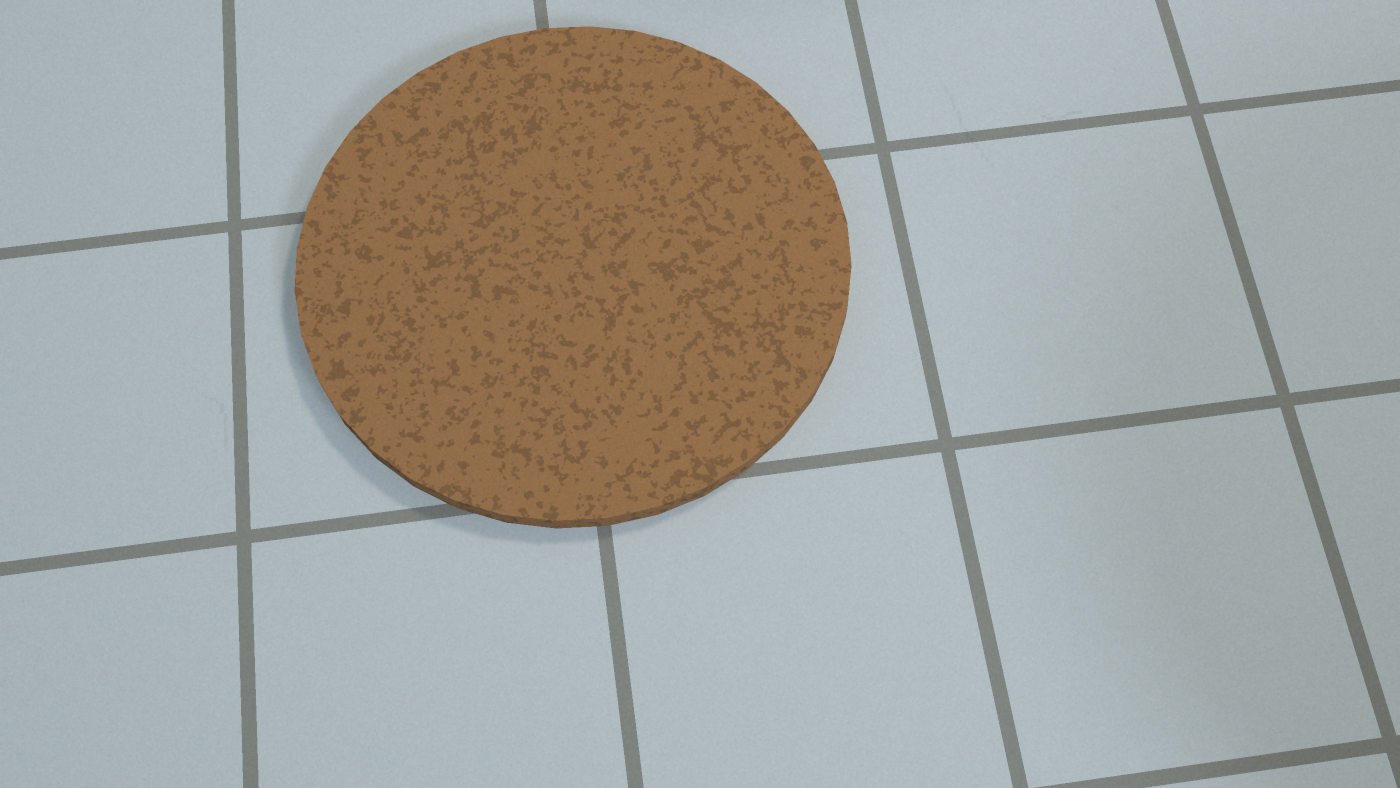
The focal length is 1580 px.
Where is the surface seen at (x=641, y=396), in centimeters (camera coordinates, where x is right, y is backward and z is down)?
(-1.0, -26.2, 0.0)

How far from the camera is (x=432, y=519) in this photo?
0.258 m

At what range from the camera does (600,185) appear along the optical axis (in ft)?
0.913

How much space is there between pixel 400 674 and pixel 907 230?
0.115 metres

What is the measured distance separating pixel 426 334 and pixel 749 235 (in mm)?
58

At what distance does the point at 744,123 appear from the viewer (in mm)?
283

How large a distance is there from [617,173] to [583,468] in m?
0.056

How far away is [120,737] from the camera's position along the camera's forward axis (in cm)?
24.4

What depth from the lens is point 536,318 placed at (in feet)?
0.879

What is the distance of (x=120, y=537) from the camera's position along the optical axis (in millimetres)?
257

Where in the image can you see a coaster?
(573, 276)

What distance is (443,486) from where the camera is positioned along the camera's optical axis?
25.6 cm

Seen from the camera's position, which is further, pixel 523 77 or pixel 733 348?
pixel 523 77

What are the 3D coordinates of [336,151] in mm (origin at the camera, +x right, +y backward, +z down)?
(-65, -281, -43)

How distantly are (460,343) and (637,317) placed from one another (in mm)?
30

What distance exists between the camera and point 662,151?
281mm

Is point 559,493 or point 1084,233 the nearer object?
point 559,493

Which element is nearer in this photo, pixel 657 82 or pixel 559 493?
pixel 559 493
